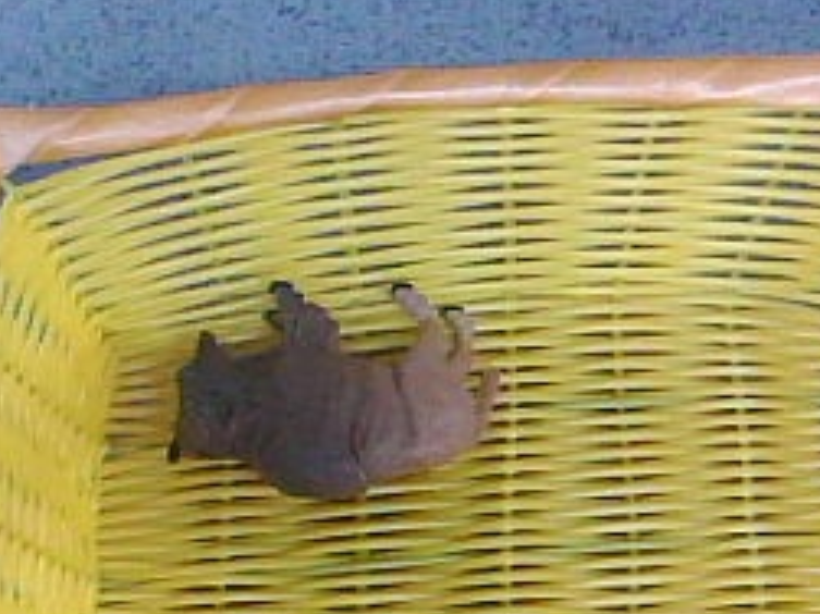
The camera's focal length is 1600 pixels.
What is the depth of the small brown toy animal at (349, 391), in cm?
44.8
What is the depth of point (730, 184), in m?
0.44
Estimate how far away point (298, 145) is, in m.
0.44
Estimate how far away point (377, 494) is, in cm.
44.6
